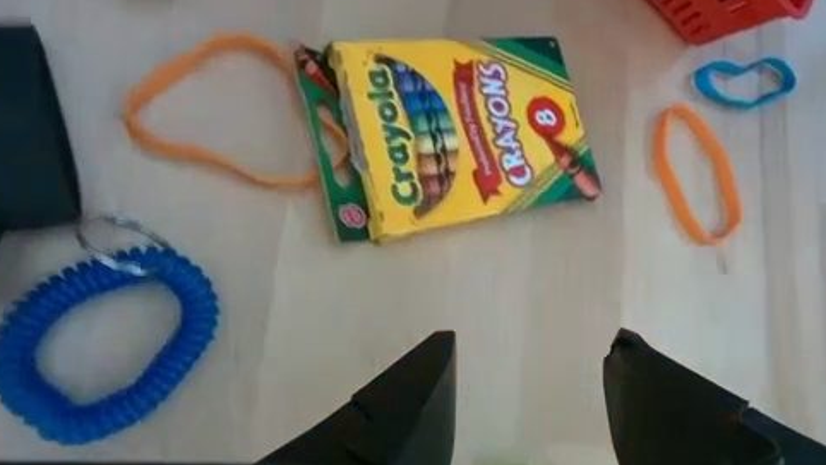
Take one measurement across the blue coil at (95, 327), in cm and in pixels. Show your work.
Real span ≈ 4.4 cm
Edge pixels: (56, 275), (155, 407)
Apparent span = sqrt((155 - 56)^2 + (407 - 275)^2) = 165 px
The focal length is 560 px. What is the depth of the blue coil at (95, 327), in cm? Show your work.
Depth = focal length * real span / apparent span = 560 * 4.4 / 165 = 14.9 cm
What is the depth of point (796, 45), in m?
0.322
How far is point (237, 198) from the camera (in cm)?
17.3
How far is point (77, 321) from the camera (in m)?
0.149
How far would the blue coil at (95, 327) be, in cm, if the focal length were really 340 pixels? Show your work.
Depth = focal length * real span / apparent span = 340 * 4.4 / 165 = 9.1 cm
